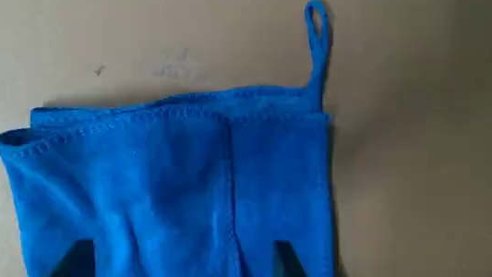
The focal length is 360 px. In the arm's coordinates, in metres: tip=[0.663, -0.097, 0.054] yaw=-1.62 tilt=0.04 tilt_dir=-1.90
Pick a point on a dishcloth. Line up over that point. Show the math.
Dishcloth: pixel (176, 213)
Spot straight below the gripper: (186, 218)
Error right in the image ≈ -0.005 m
Error up in the image ≈ 0.003 m
Image right, in the arm's axes = (cos(yaw), sin(yaw)) = (cos(-1.62), sin(-1.62)) = (-0.049, -0.999)
Image up, in the arm's axes = (-sin(yaw), cos(yaw)) = (0.999, -0.049)
Move = error right * image right + error up * image up = -0.005 * (-0.049, -0.999) + 0.003 * (0.999, -0.049) = (0.003, 0.005) m
Goal = tip + move = (0.663, -0.097) + (0.003, 0.005) = (0.666, -0.092) m
Distance to move = sqrt(0.003^2 + 0.005^2) = 0.006 m
Lined up before moving (within 0.02 m)? 0.006 < 0.02, so yes
